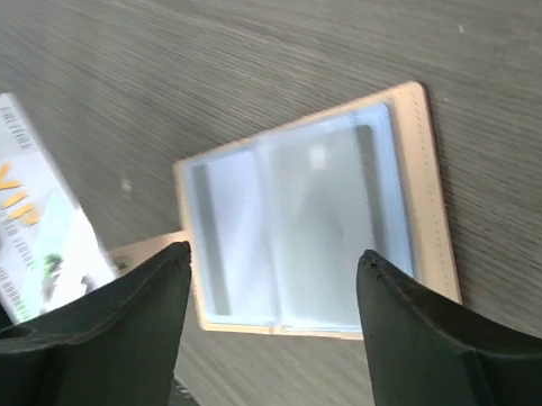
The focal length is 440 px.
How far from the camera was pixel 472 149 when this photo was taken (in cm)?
16.1

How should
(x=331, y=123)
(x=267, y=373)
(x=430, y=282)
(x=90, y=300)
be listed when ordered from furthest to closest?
(x=267, y=373)
(x=331, y=123)
(x=430, y=282)
(x=90, y=300)

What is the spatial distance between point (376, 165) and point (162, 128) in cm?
15.8

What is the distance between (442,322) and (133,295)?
0.066 m

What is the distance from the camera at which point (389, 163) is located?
0.574 ft

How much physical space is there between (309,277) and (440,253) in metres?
0.063

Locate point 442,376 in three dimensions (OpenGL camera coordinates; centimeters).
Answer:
(2.9, -2.9, -7.2)

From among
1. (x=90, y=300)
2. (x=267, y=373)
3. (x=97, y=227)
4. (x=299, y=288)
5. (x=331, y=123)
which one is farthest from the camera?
(x=97, y=227)

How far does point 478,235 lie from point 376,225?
39 mm

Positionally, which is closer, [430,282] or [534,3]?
[534,3]

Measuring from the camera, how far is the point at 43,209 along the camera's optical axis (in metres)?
0.174

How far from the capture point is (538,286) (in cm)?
15.0

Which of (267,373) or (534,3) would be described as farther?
(267,373)

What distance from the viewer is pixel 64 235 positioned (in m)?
0.174

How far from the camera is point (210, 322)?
25.8 cm

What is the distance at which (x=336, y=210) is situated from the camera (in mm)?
193

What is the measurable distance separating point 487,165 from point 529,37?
0.045m

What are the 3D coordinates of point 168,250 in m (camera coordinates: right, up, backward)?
(-0.032, -0.015, -0.139)

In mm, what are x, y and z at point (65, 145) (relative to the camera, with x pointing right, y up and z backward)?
(-173, 48, -374)

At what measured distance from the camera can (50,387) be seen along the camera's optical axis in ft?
0.200

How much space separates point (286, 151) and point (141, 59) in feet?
0.480

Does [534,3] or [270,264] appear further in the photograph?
[270,264]

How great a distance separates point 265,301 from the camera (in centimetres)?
22.7
